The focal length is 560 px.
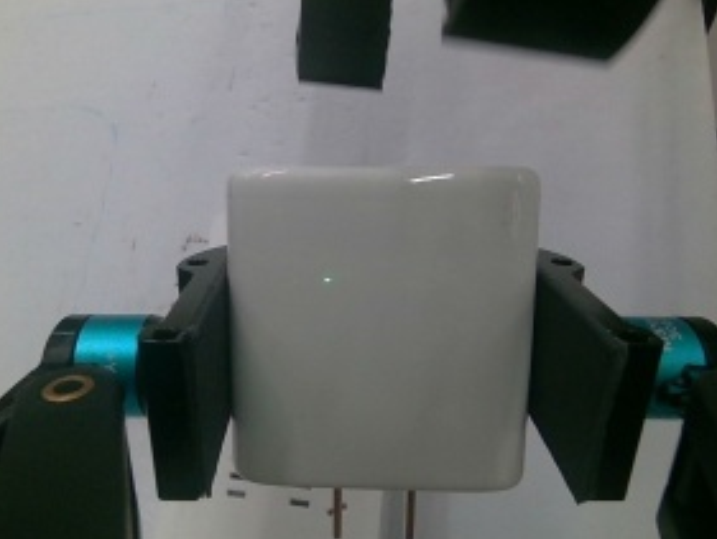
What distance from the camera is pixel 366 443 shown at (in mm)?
89

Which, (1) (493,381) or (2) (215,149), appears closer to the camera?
(1) (493,381)

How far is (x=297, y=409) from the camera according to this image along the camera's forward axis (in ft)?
0.285

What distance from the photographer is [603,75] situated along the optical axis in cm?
27.5

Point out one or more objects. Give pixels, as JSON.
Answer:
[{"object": "white charger", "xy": [378, 343]}]

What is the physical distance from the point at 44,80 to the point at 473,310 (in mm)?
348

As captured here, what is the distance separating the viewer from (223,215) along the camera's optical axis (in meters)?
0.280

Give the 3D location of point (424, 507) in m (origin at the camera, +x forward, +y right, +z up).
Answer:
(0.222, 0.026, -0.095)

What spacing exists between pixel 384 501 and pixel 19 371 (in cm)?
19.6

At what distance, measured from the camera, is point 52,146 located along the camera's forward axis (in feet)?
1.028

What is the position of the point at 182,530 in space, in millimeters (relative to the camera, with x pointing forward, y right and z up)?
(204, -67, -99)

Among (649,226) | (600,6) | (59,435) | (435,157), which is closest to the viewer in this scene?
(59,435)

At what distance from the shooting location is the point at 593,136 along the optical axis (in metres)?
0.265

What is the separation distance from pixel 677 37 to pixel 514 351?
25.8 centimetres

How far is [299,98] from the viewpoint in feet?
0.976

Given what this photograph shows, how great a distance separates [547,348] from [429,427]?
0.022 meters

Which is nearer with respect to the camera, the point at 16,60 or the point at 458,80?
the point at 458,80

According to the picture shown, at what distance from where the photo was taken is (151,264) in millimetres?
277
